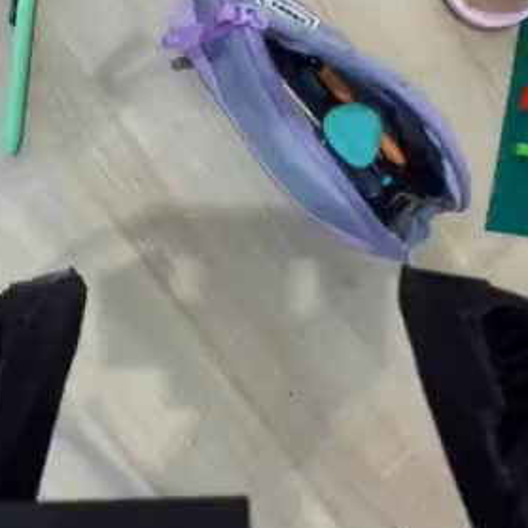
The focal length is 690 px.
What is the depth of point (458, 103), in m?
0.49
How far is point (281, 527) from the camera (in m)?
0.50
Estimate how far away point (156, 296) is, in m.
0.47
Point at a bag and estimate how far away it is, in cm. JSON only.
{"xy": [260, 46], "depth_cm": 37.0}
